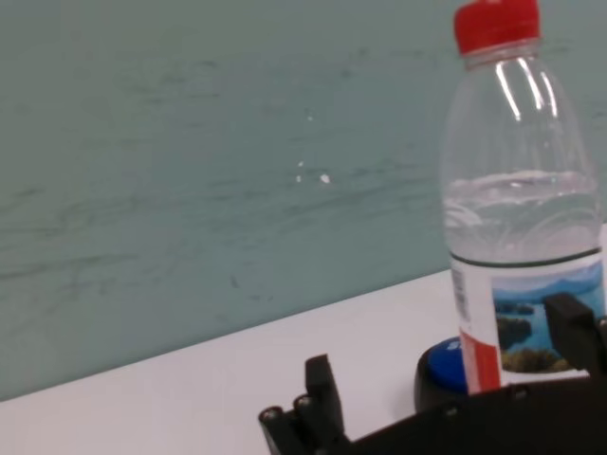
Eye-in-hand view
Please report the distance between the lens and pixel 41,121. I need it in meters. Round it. That's 0.44 meters.
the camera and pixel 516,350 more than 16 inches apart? Nope
